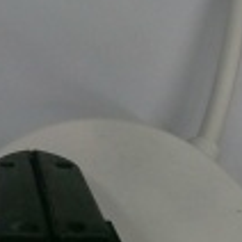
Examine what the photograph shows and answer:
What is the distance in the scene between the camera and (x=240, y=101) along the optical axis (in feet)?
0.649

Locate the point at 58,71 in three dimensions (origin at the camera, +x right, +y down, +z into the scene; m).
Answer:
(-0.021, -0.016, 0.165)

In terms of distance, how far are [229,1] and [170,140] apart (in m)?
0.081

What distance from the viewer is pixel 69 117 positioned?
162mm

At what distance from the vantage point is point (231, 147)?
0.622 feet

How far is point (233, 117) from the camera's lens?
19.4cm

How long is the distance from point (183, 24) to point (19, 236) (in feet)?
0.458

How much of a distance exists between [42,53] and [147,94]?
39 millimetres

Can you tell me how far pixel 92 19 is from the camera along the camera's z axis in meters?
0.179

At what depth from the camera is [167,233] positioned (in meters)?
0.133

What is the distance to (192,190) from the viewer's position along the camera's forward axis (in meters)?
0.141

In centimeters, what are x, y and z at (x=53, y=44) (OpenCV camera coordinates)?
(-2.3, -2.6, 16.8)

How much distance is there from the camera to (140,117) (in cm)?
17.4

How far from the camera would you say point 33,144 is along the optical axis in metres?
0.101

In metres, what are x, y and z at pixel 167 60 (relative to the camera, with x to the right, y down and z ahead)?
(0.015, -0.021, 0.189)
